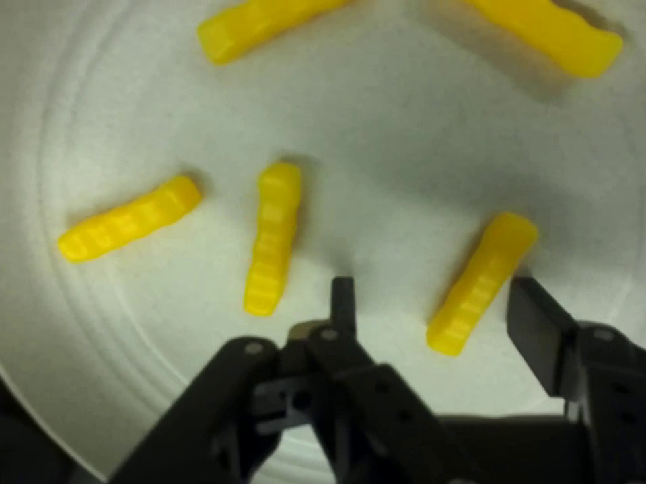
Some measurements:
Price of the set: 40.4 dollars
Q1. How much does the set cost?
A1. 40.4 dollars

Q2. What's the camera depth reading for the point at [381, 348] (metres)?
A2. Around 0.182m

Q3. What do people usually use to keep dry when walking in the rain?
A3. An umbrella

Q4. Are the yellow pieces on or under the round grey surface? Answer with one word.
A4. On

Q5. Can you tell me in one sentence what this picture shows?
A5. Several small, ridged yellow pieces lie scattered on a round, pale grey surface, with black gripper parts reaching in from the bottom.

